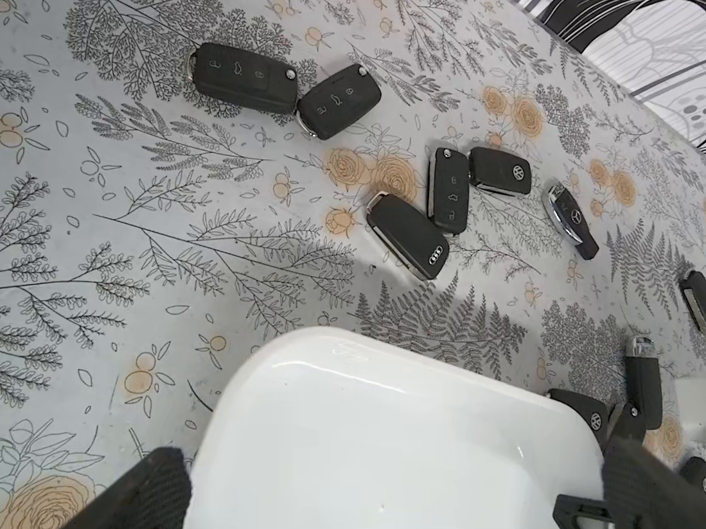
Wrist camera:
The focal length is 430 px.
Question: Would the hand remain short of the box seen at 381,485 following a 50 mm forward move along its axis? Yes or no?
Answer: Yes.

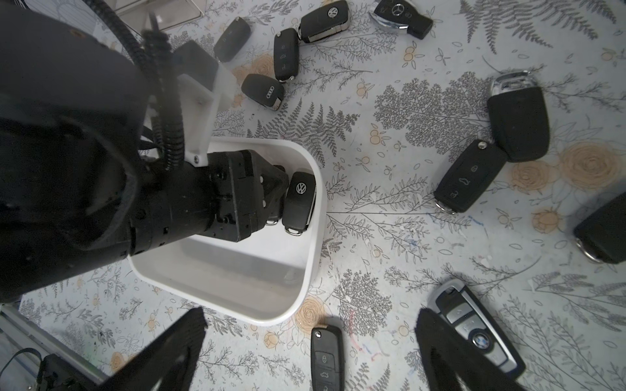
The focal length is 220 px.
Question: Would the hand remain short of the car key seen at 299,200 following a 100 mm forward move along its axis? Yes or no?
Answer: Yes.

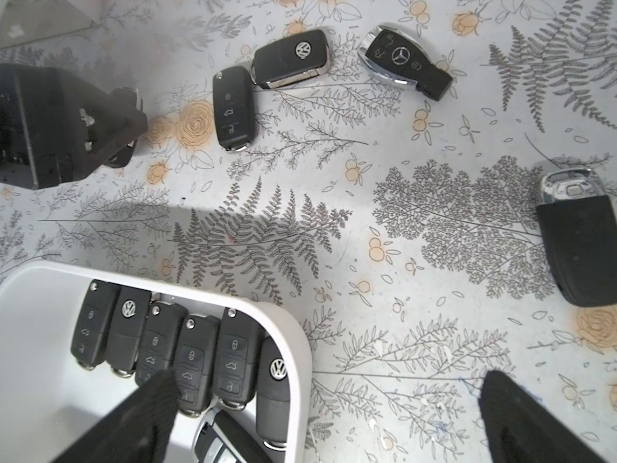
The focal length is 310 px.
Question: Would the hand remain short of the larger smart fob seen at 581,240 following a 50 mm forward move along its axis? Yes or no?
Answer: Yes.

